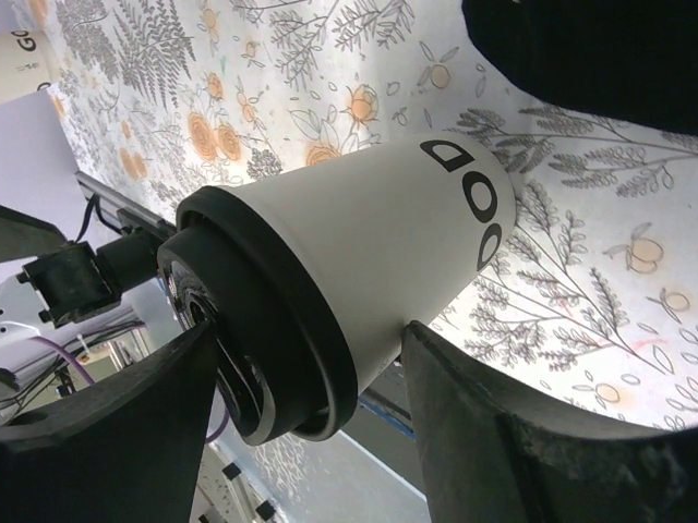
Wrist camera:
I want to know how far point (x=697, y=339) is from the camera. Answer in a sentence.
The camera is 0.169 m from point (x=697, y=339).
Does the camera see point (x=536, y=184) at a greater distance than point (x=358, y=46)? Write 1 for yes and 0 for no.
0
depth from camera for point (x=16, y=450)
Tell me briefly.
About 0.045 m from the camera.
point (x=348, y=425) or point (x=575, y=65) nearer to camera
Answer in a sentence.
Point (x=575, y=65) is closest.
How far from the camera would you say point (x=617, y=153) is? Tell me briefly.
About 0.160 m from the camera.
